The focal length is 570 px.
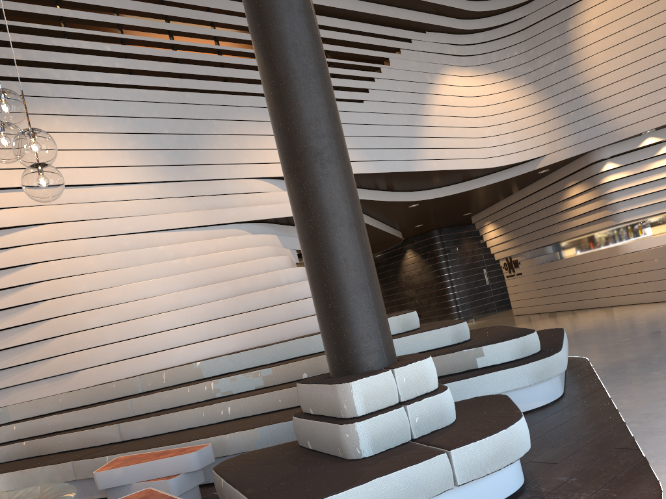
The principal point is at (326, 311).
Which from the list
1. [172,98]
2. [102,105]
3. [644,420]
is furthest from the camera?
[172,98]

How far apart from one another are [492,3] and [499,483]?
30.7 ft

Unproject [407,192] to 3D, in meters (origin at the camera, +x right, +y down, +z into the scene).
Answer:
(1.44, -2.11, 10.17)

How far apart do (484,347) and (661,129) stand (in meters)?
6.91

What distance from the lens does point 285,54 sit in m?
2.98

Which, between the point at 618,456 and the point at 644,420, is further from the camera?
the point at 644,420

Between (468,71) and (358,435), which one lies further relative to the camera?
(468,71)

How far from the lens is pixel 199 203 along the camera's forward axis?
21.2 ft

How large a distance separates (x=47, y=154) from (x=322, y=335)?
155cm

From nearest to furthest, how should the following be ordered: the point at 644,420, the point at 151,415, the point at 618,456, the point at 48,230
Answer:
1. the point at 618,456
2. the point at 644,420
3. the point at 151,415
4. the point at 48,230

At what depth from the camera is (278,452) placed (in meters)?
3.22

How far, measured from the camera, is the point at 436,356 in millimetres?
4433

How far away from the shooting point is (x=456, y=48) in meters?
9.75

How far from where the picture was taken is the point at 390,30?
8.87 m

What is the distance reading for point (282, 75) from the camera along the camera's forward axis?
118 inches

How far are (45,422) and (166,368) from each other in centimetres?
126

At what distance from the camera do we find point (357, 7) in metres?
8.26

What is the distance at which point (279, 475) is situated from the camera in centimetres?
272

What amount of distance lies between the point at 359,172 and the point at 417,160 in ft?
4.22

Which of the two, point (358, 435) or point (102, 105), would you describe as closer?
point (358, 435)

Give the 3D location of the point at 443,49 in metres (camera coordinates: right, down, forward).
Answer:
(1.95, -4.36, 9.54)

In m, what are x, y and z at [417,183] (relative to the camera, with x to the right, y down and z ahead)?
(1.54, -2.17, 9.71)

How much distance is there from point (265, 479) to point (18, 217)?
4.07 meters
